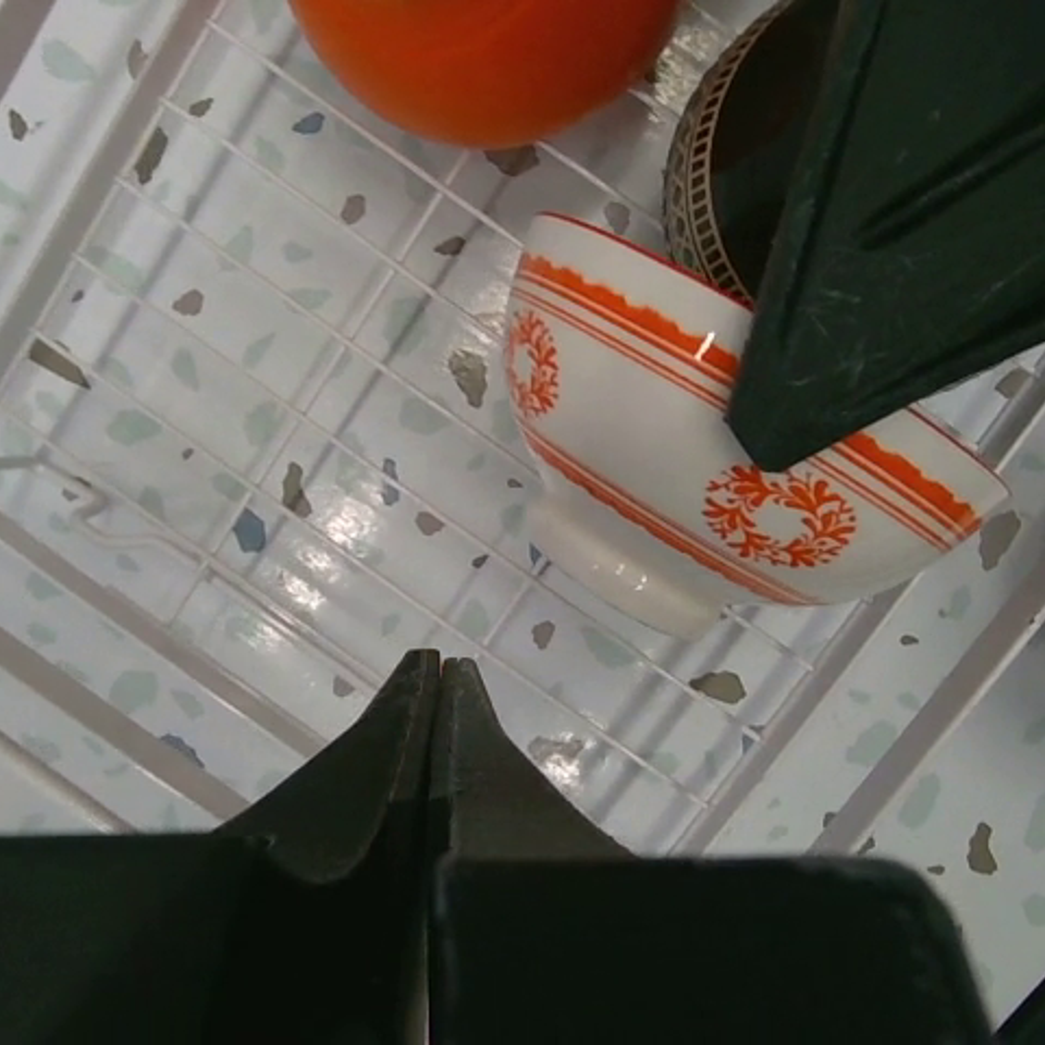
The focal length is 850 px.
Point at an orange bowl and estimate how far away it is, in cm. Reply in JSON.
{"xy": [482, 75], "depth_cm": 19.9}
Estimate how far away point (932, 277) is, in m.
0.113
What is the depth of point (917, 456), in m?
0.132
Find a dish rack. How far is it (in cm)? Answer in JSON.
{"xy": [210, 458], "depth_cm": 29.7}
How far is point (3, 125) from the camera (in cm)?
29.0
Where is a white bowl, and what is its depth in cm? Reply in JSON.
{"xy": [656, 510], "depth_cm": 15.0}
